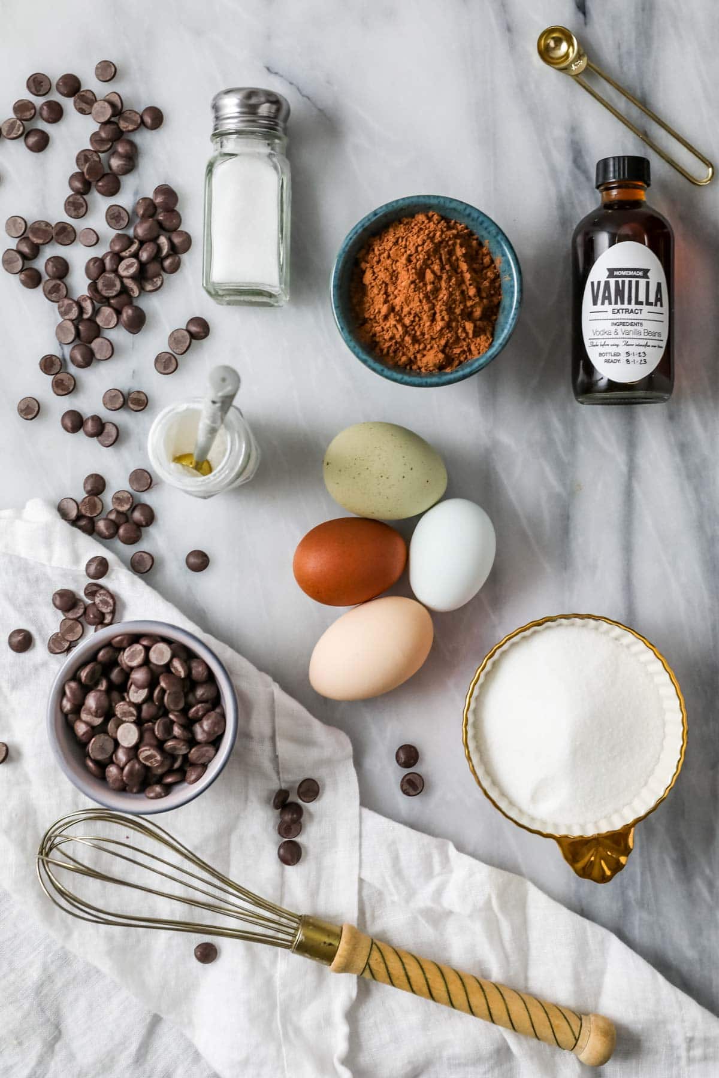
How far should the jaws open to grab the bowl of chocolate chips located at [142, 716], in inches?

3.3 in.

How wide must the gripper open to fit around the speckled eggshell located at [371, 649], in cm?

4.0 cm.

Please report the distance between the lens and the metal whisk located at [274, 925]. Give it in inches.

20.6 in.

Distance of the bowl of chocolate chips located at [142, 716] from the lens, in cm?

49.5 cm.

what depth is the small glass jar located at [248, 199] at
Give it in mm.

512 mm.

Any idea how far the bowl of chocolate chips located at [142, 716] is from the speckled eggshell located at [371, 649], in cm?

10.3 cm.

